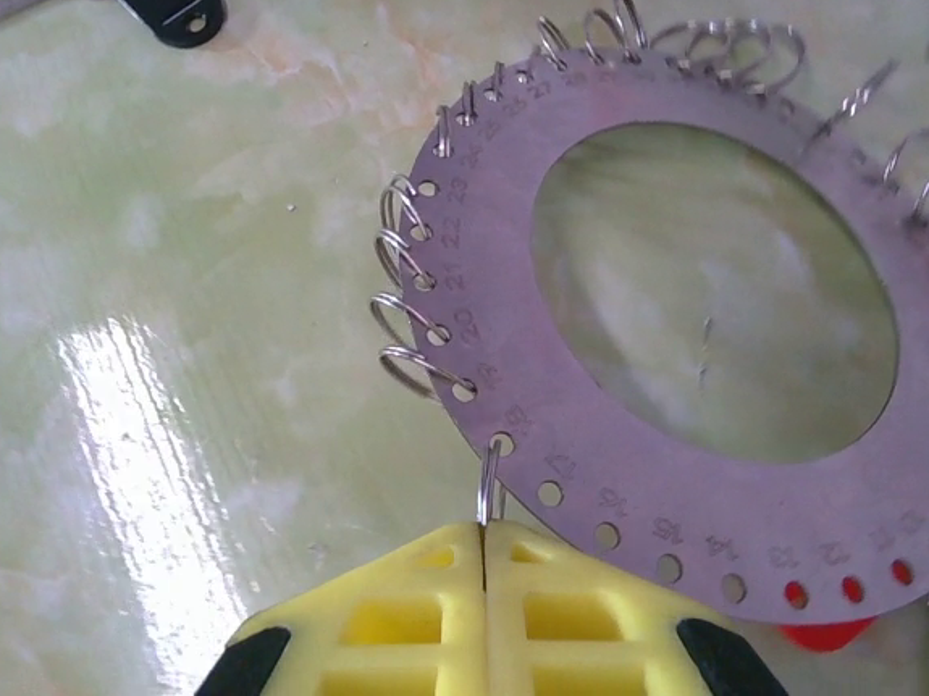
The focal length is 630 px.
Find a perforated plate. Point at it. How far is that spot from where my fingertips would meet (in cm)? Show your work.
Where the fingertips would meet: pixel (483, 555), depth ≈ 9.3 cm
Perforated plate: pixel (857, 514), depth ≈ 13.1 cm
Ahead = object depth − fingertip depth = 13.1 − 9.3 = 3.8 cm
Right of the fingertips ≈ 7.9 cm
Down from the fingertips ≈ 0.7 cm
Straight-line distance = √(ahead² + right² + down²) = √(3.8² + 7.9² + 0.7²) = 8.8 cm
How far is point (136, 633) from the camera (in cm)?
13.8
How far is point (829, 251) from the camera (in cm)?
16.4
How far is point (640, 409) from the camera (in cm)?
15.2
